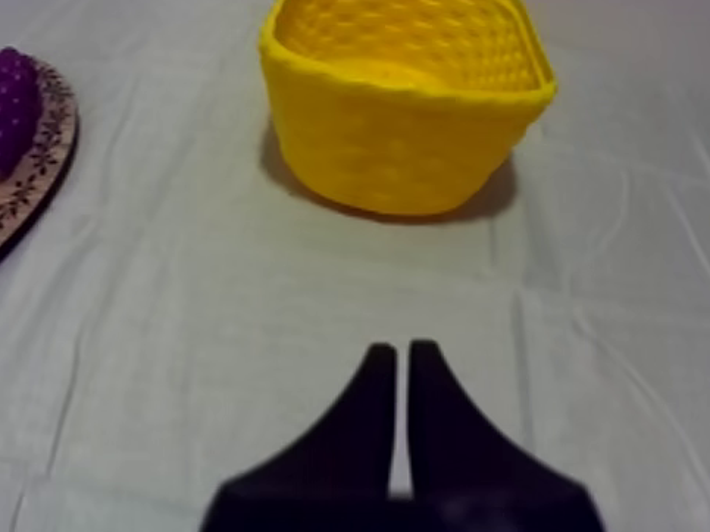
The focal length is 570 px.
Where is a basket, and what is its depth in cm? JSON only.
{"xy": [407, 88], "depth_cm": 28.2}
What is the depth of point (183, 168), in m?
0.358
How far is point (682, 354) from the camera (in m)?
0.349
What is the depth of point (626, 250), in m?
0.405
